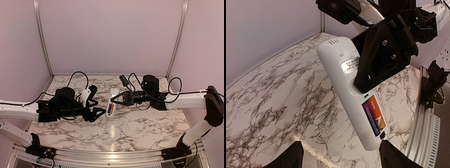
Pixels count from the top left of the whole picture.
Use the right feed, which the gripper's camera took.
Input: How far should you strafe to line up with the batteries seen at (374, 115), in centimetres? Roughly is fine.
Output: Right: 4 centimetres.
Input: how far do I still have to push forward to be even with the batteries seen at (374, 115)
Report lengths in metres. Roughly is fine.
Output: 0.04 metres.
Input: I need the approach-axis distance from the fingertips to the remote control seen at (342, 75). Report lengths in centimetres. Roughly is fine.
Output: 4 centimetres.
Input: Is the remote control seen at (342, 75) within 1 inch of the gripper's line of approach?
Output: No.
